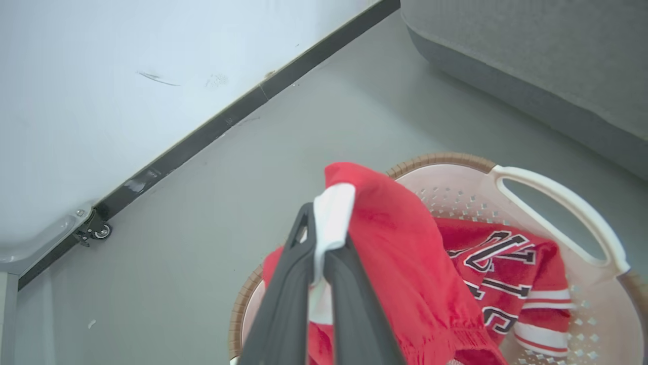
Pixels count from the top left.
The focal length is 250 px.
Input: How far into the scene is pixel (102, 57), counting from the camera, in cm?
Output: approximately 38.0 centimetres
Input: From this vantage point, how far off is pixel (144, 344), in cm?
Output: approximately 39.2 centimetres
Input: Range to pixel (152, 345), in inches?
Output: approximately 15.3 inches
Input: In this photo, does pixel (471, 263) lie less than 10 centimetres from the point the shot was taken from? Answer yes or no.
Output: no
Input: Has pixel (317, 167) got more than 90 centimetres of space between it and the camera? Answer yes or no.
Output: no
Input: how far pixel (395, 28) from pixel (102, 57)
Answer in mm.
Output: approximately 618 millimetres
